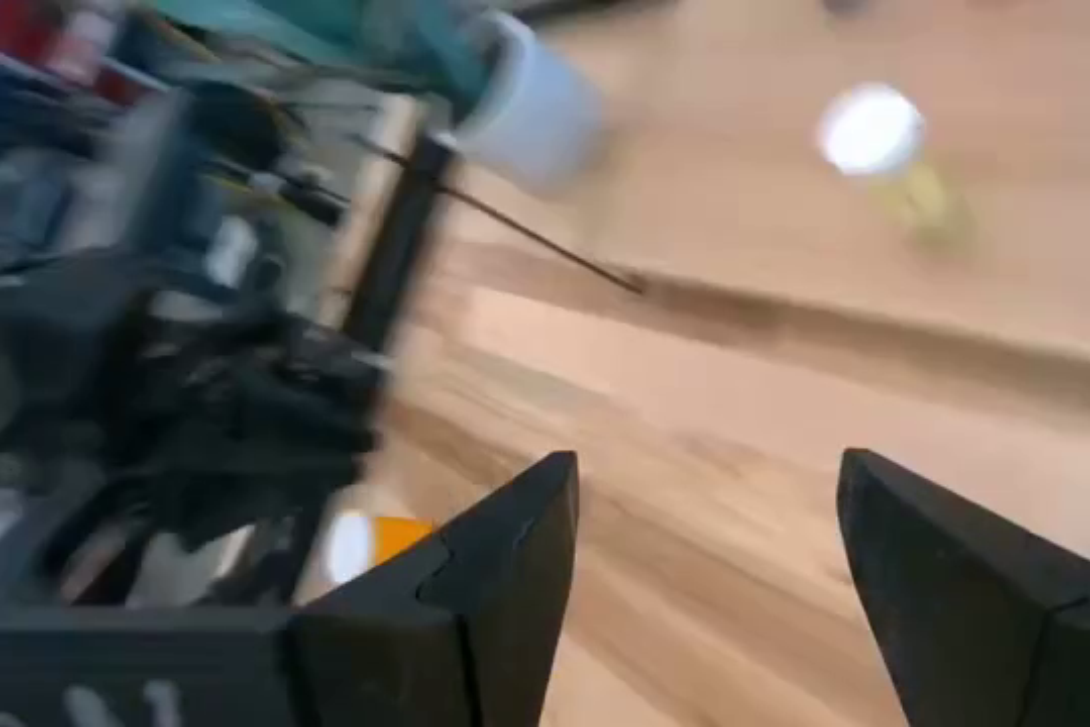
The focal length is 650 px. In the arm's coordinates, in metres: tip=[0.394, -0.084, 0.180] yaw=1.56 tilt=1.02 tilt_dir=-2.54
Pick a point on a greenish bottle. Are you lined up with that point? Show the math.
Greenish bottle: at (883, 150)
Spot straight below the gripper: (1021, 568)
Error right in the image ~ 0.014 m (measured parallel to the ground, though from here the point appears left of the landing spot)
Error up in the image ~ 0.108 m
Image right, in the arm's axes = (cos(yaw), sin(yaw)) = (cos(1.56), sin(1.56)) = (0.011, 1.000)
Image up, in the arm's axes = (-sin(yaw), cos(yaw)) = (-1.000, 0.011)
Move = error right * image right + error up * image up = 0.014 * (0.011, 1.000) + 0.108 * (-1.000, 0.011) = (-0.108, 0.015) m
Goal = tip + move = (0.394, -0.084) + (-0.108, 0.015) = (0.286, -0.069) m
Distance to move = sqrt((-0.108)**2 + 0.015**2) = 0.109 m
Lined up (within 0.02 m)? 0.109 >= 0.02, so no
